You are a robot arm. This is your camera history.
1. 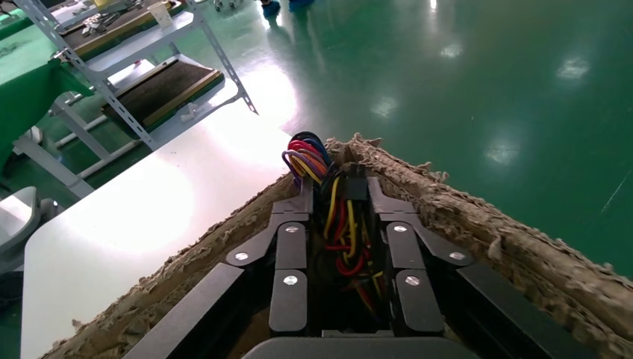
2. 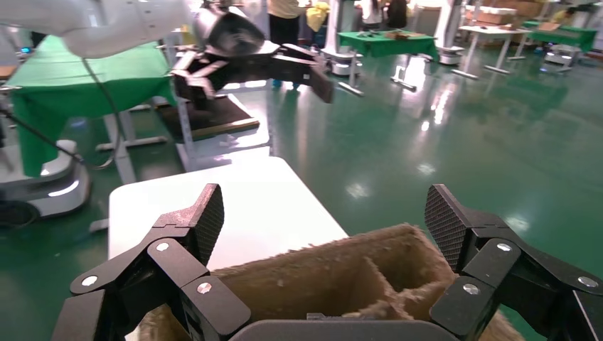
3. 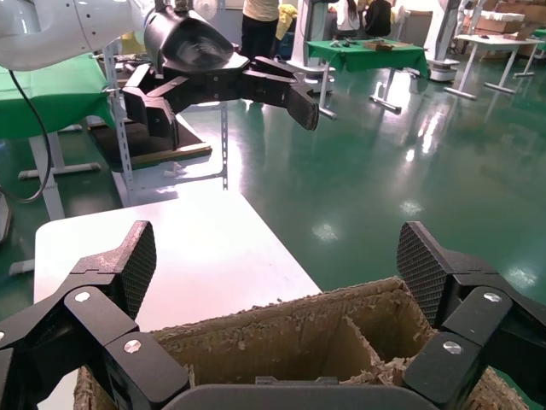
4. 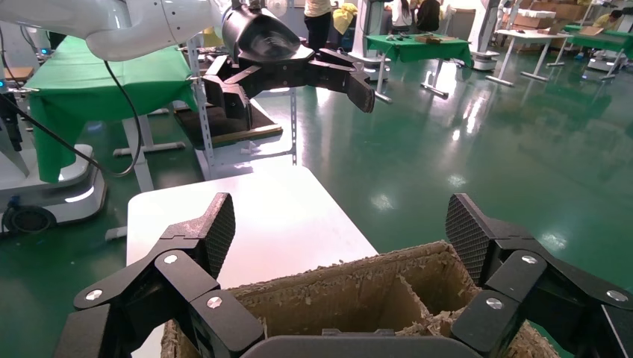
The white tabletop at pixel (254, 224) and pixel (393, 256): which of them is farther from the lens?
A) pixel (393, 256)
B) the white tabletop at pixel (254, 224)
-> B
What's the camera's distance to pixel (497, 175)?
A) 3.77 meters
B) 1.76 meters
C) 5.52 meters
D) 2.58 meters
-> D
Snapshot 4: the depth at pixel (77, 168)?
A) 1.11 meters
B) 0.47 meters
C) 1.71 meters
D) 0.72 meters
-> C
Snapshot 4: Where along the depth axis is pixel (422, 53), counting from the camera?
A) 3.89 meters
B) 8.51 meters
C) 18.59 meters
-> A
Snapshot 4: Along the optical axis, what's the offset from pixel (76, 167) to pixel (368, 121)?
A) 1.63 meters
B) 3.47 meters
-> A
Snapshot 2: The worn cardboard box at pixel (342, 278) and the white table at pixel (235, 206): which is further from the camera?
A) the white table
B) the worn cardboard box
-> A
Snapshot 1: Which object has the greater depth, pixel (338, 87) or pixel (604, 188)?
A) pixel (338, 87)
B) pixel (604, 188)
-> A
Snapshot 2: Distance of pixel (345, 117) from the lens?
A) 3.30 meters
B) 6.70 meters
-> A
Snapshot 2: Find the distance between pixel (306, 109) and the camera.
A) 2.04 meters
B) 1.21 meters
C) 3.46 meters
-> C
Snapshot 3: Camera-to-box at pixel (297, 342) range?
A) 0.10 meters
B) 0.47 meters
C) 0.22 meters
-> B
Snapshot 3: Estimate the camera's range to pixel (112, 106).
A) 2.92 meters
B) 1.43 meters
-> B
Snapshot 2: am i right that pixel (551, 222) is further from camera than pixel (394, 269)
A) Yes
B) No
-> A
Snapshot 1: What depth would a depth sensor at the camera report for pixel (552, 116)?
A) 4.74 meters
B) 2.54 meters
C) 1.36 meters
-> C
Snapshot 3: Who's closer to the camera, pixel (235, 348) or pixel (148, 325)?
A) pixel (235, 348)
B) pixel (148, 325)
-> A
